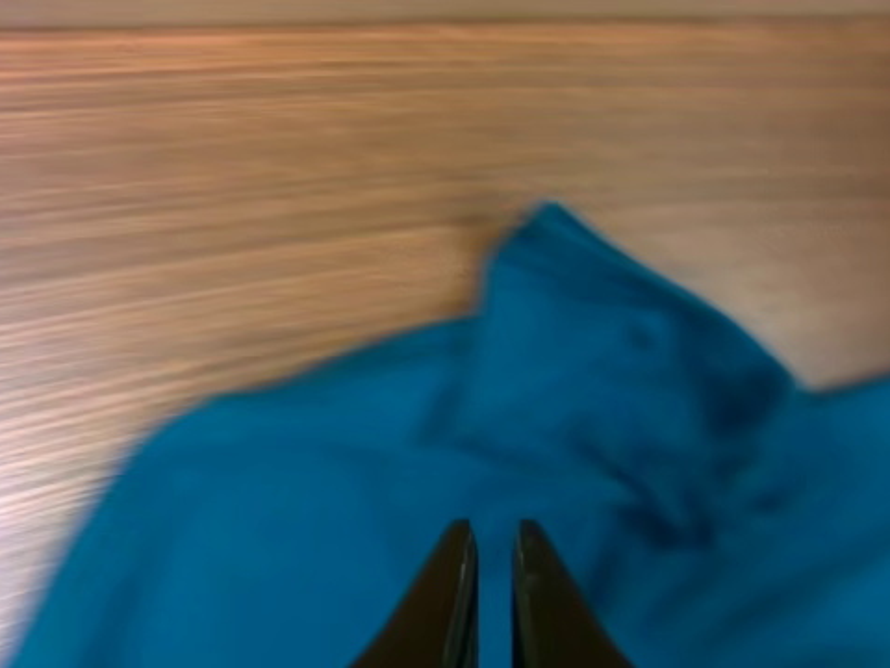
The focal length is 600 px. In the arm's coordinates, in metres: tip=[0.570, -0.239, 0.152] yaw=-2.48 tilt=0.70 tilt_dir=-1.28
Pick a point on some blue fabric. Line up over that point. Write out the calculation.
Blue fabric: pixel (792, 527)
Where the gripper would land: (381, 488)
Gap right in the image: about 0.201 m
Gap up in the image: about -0.021 m
Image right, in the arm's axes = (cos(yaw), sin(yaw)) = (cos(-2.48), sin(-2.48)) = (-0.789, -0.614)
Image up, in the arm's axes = (-sin(yaw), cos(yaw)) = (0.614, -0.789)
Move = gap right * image right + gap up * image up = 0.201 * (-0.789, -0.614) + (-0.021) * (0.614, -0.789) = (-0.171, -0.107) m
Goal = tip + move = (0.570, -0.239) + (-0.171, -0.107) = (0.399, -0.346) m
Distance to move = sqrt((-0.171)^2 + (-0.107)^2) = 0.202 m
Lined up before the move (within 0.02 m)? 0.202 >= 0.02, so no
